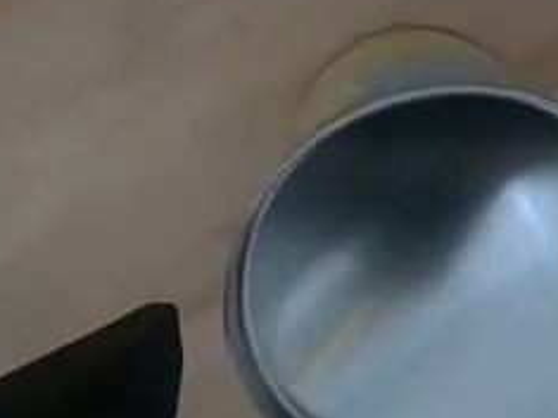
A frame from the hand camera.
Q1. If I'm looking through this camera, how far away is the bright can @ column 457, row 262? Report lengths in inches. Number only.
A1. 4.5

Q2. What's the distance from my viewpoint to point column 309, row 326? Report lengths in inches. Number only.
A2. 4.8

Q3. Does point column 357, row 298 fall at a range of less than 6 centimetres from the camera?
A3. no

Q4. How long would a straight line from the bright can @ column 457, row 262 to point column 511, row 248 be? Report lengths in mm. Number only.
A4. 9

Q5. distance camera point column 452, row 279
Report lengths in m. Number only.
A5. 0.115

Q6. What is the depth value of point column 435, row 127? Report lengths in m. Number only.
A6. 0.109

